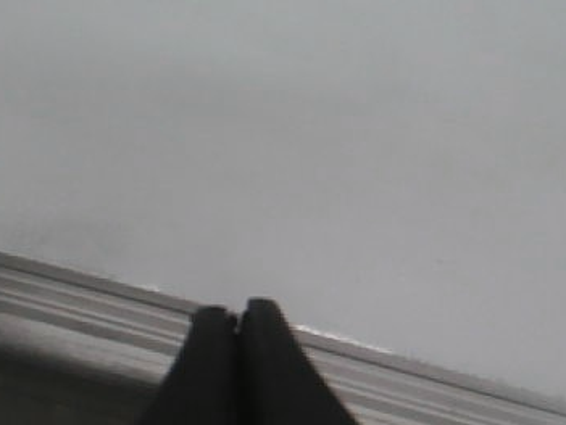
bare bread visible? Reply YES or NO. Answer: NO
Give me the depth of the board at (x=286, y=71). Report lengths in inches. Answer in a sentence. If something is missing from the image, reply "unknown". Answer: The depth at the board at (x=286, y=71) is 8.3 inches.
